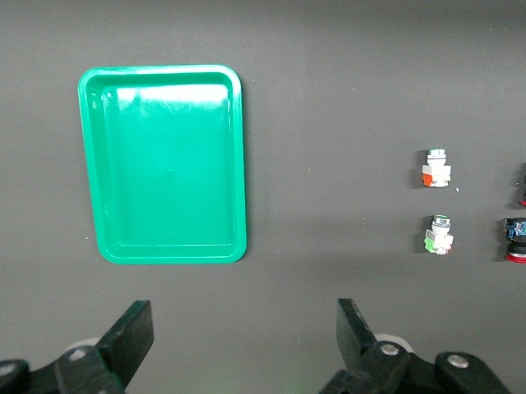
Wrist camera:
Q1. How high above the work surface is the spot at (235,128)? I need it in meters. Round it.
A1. 0.03 m

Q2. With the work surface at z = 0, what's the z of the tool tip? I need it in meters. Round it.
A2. 0.41 m

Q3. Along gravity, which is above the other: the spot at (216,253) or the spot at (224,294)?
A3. the spot at (216,253)

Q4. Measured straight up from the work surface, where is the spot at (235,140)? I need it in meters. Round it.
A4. 0.03 m

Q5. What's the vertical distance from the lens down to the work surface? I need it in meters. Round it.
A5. 0.55 m

